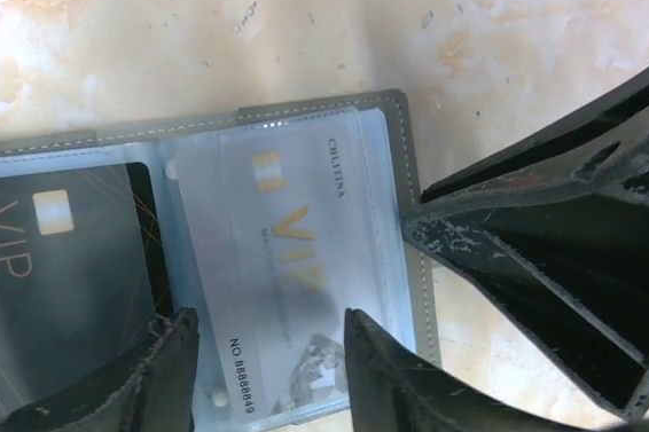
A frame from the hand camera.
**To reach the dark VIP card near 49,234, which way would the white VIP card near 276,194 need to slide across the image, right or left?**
left

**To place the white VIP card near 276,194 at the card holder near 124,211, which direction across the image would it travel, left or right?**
left

